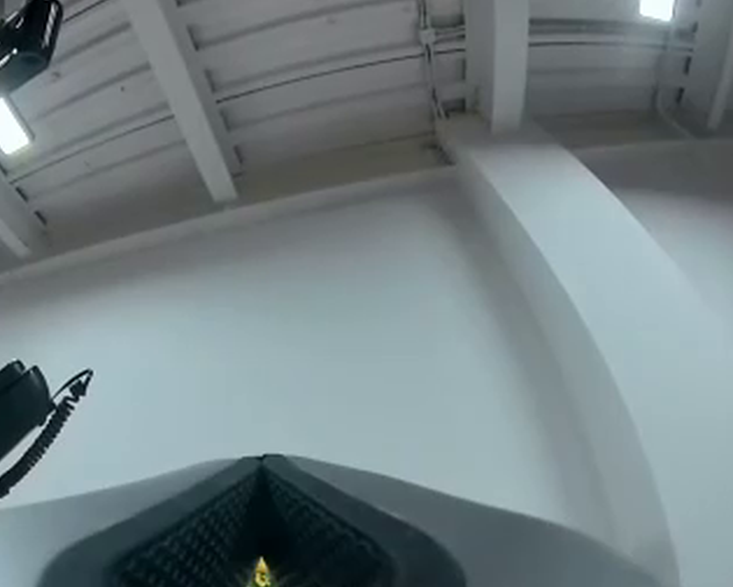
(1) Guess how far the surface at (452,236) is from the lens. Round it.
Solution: 180 cm
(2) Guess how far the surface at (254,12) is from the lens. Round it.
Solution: 150 cm
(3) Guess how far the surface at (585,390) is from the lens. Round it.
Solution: 114 cm
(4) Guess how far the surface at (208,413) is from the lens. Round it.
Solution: 129 cm
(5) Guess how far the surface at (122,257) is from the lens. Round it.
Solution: 192 cm
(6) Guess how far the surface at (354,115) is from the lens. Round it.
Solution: 206 cm
